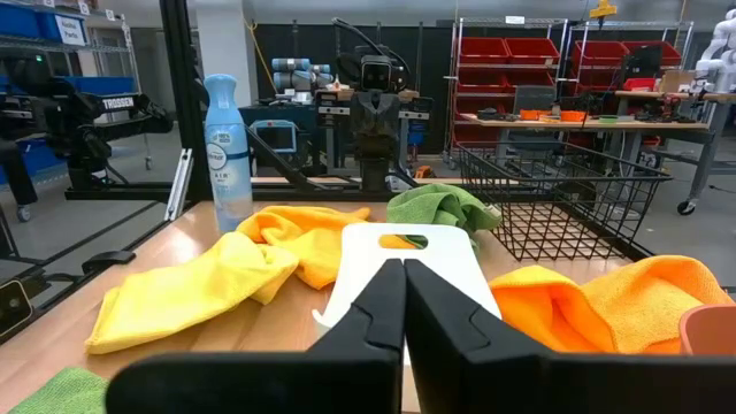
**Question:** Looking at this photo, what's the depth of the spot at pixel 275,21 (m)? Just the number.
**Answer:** 4.26

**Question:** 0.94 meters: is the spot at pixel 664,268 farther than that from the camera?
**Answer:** no

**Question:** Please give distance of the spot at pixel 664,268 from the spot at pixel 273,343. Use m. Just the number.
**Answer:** 0.40

